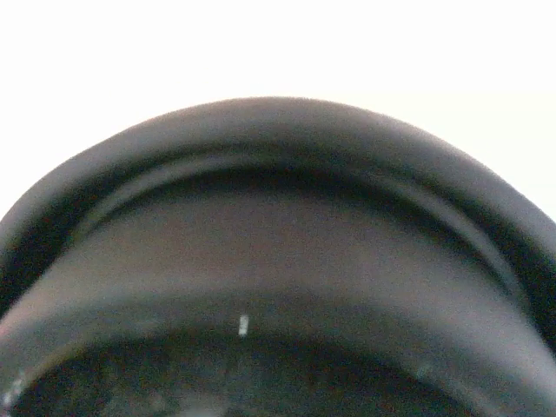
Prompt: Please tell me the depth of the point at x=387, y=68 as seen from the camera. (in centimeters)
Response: 12.6cm

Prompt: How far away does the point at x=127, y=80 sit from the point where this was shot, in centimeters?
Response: 13.8cm

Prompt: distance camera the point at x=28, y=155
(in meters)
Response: 0.158m

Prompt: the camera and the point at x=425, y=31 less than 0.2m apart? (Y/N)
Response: Y

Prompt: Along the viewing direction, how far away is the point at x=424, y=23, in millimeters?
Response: 119mm

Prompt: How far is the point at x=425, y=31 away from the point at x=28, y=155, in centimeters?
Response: 17.7cm

